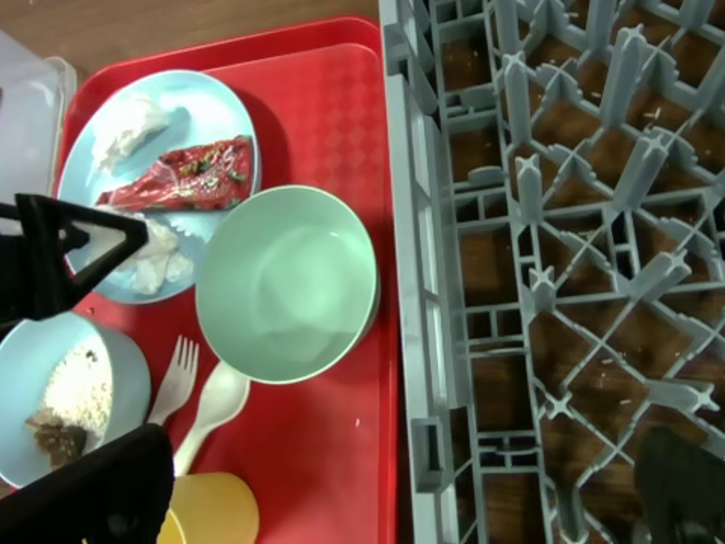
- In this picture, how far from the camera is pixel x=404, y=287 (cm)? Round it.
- Maybe 22 centimeters.
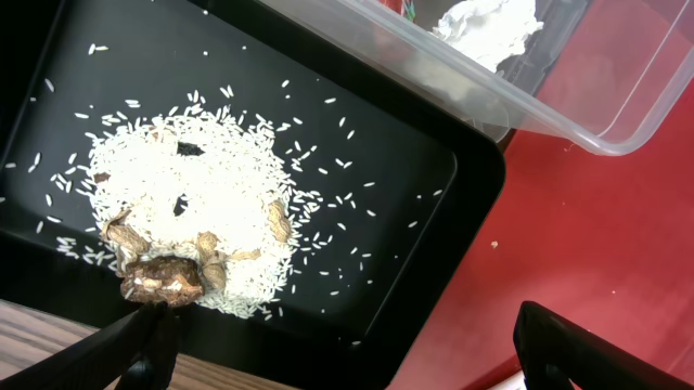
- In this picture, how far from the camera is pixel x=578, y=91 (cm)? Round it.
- Maybe 20 centimeters.
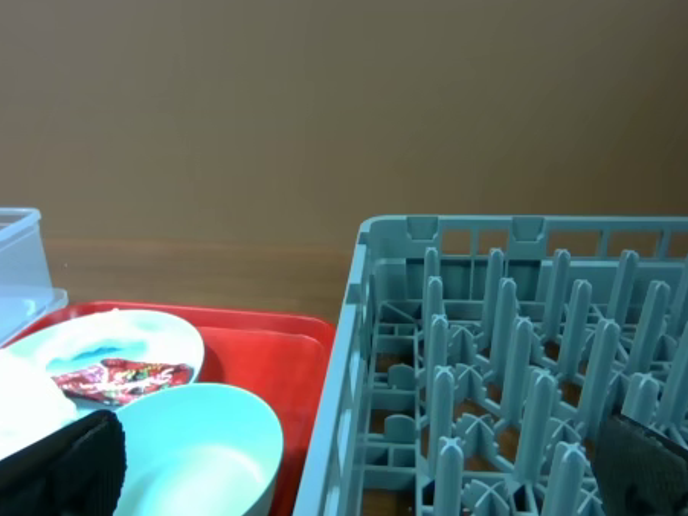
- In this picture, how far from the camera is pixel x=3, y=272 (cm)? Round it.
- Maybe 47 centimeters.
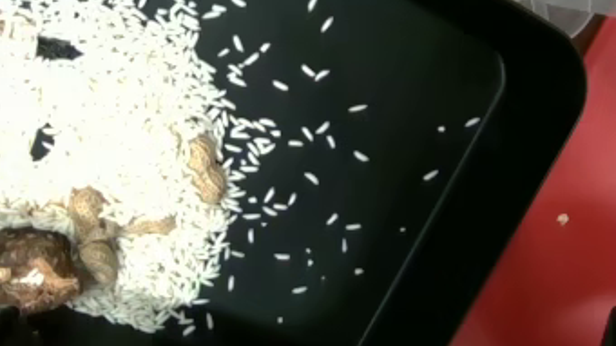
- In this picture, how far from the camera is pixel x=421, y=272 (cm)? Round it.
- Maybe 25 centimeters.
